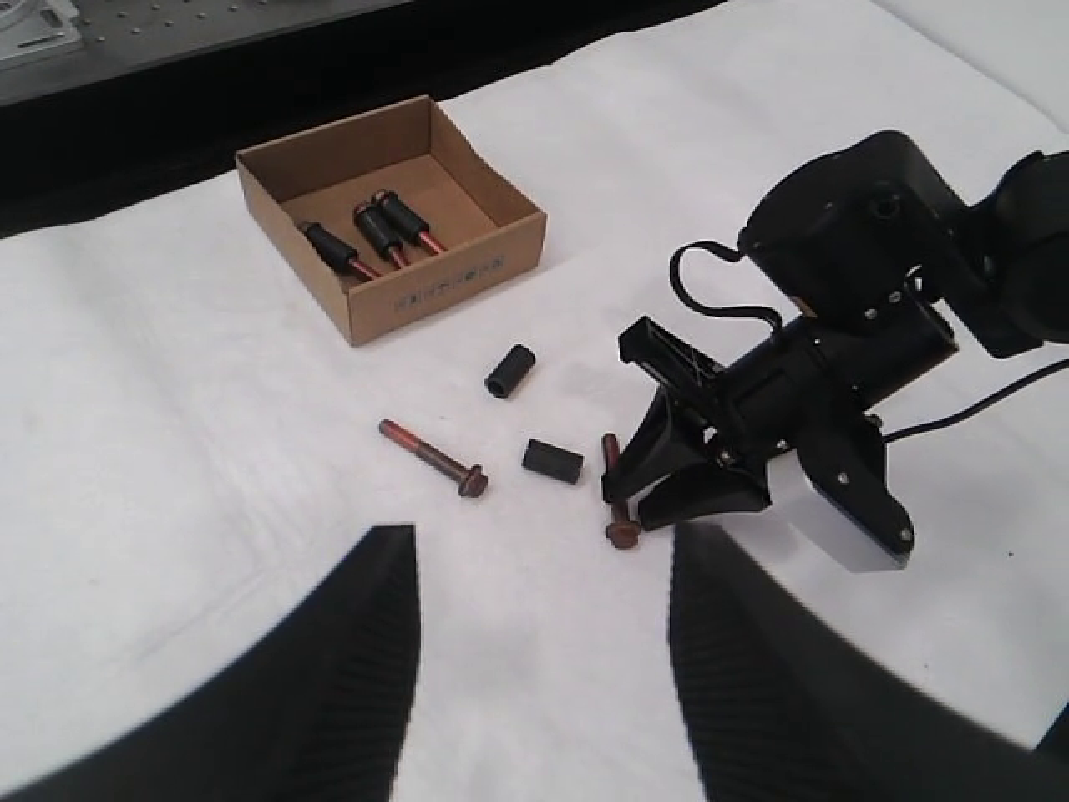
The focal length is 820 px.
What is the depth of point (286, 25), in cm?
63.9
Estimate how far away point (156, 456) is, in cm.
47.0
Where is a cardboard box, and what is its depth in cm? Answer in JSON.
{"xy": [445, 294], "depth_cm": 55.2}
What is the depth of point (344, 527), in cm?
46.0
